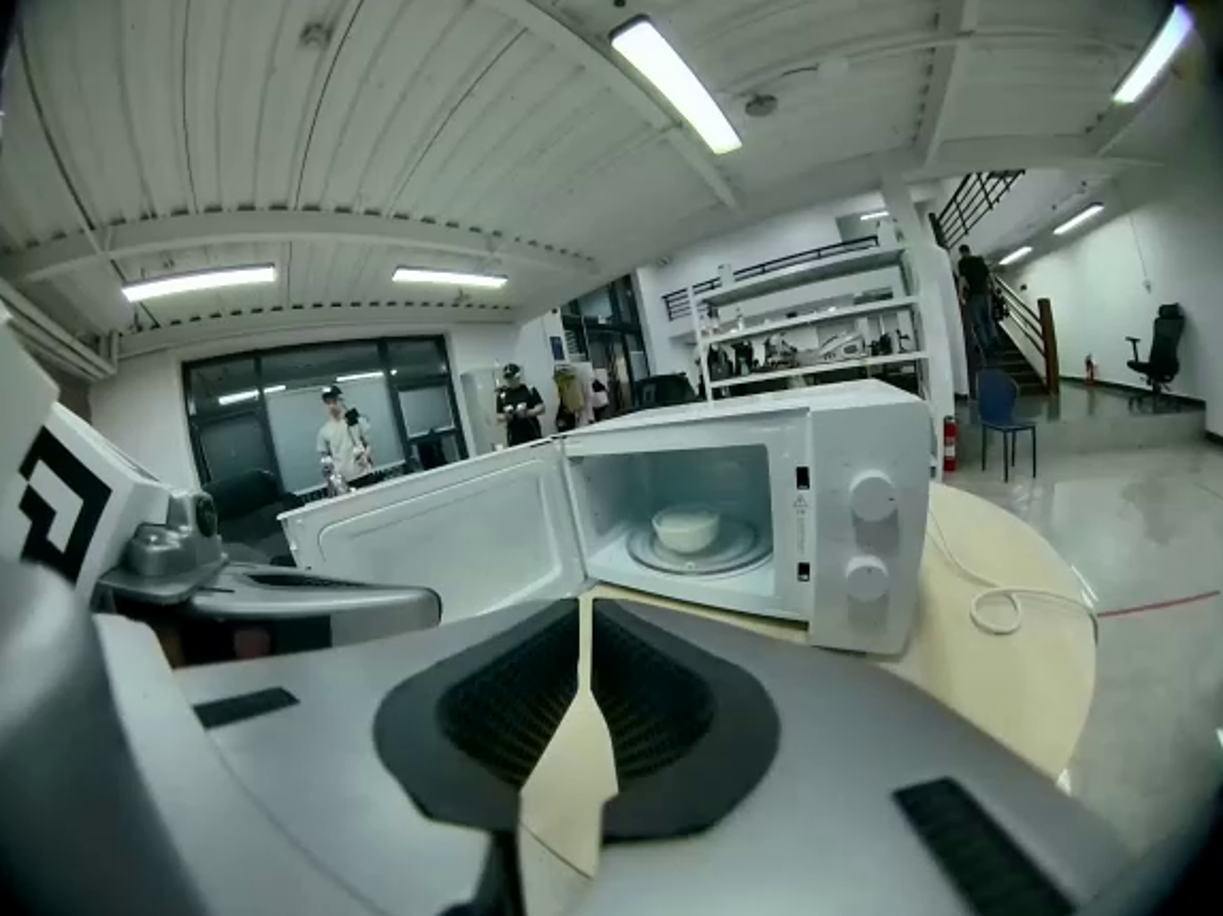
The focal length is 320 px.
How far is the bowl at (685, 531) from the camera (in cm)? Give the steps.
True span ~ 9.3 cm
Opposite edges: (655, 531), (719, 531)
Span in pixels = 719 - 655 = 64 px
Depth = focal length * true span / span in pixels = 320 * 9.3 / 64 = 46.5 cm
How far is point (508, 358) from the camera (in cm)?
481.6
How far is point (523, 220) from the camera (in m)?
2.633
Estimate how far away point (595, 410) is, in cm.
546.0
